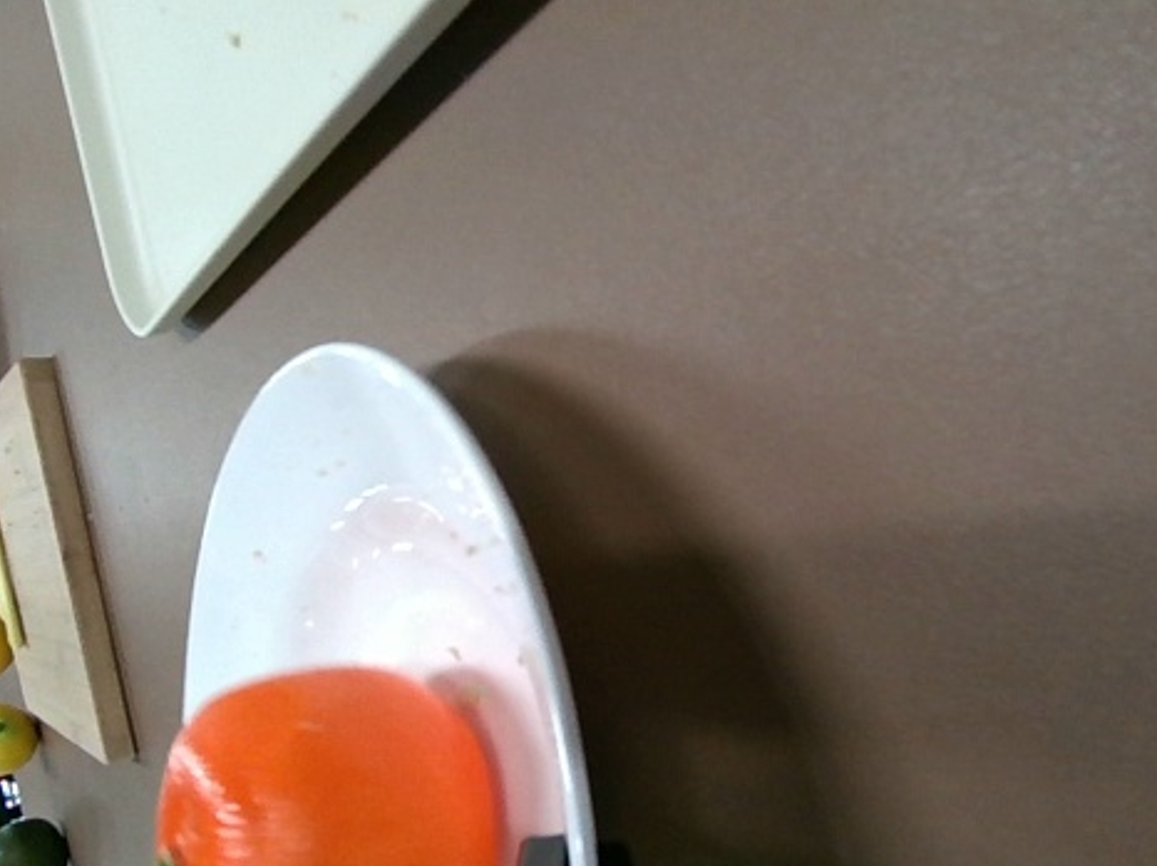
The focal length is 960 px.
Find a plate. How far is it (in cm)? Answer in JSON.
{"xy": [363, 539], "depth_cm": 23.3}
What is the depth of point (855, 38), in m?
0.125
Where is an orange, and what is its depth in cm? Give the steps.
Position in the image: (331, 832)
Endpoints: (157, 835), (499, 830)
Apparent span = √((499 − 157)² + (835 − 830)²) = 342 px
True span ≈ 6.8 cm
Distance = focal length × true span ÷ apparent span = 960 × 6.8 ÷ 342 = 19.1 cm
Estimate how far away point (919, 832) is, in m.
0.140
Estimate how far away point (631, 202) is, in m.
0.162
